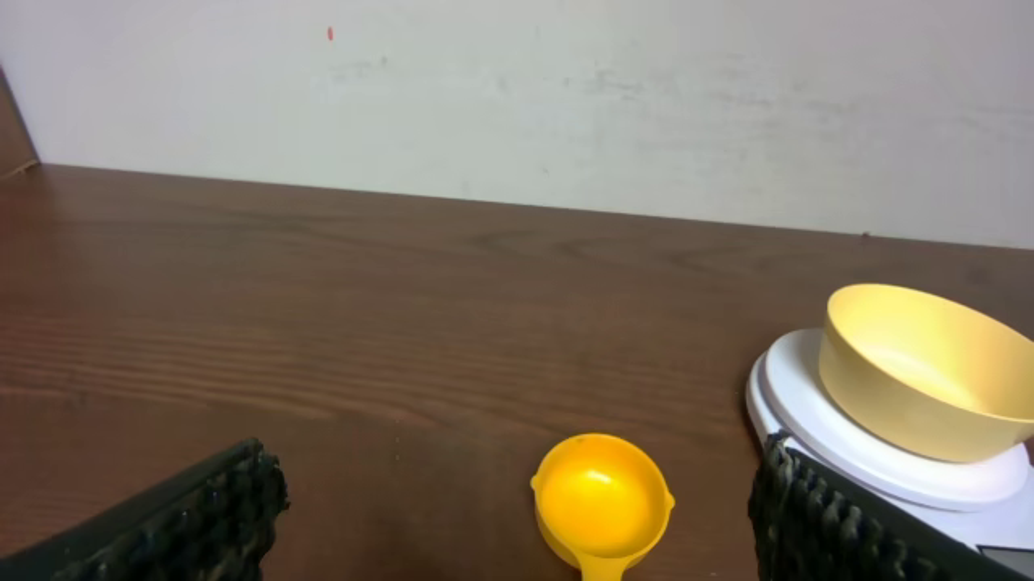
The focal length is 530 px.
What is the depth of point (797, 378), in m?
0.324
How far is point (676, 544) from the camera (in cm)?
26.3
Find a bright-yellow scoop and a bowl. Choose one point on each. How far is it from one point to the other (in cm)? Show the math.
Bright-yellow scoop: at (605, 501), depth ≈ 27.1 cm
Bowl: at (924, 363), depth ≈ 33.5 cm
Difference in the image plane ≈ 22.5 cm
Depth difference = 33.5 − 27.1 = 6.4 cm
Straight-line distance = √(difference in the image plane² + depth difference²) = √(22.5² + 6.4²) = 23.4 cm
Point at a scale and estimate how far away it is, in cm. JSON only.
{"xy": [971, 499], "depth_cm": 26.5}
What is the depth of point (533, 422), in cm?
32.6
